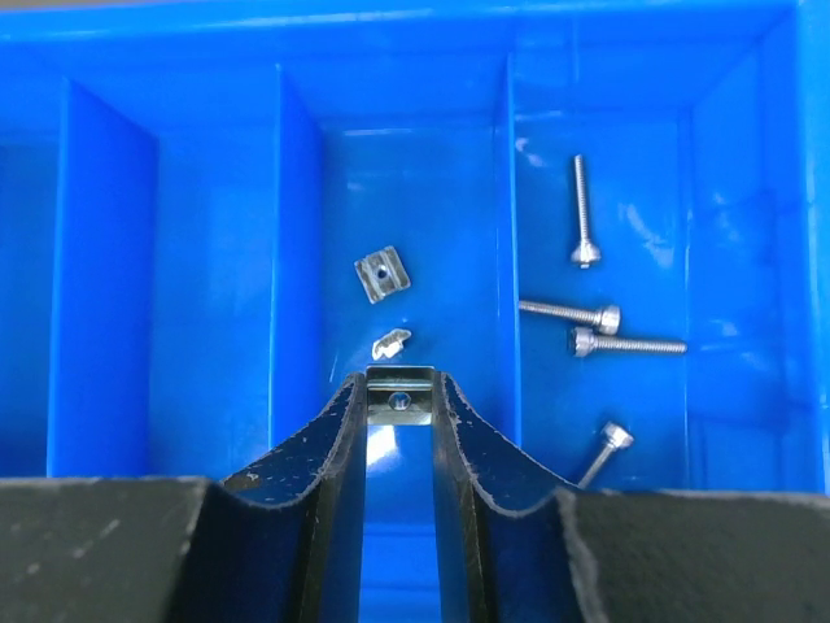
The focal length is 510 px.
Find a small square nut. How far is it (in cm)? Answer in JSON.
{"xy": [381, 273], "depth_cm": 22.7}
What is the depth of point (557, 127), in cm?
22.5
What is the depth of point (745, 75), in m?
0.173
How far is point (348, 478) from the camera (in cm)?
7.6
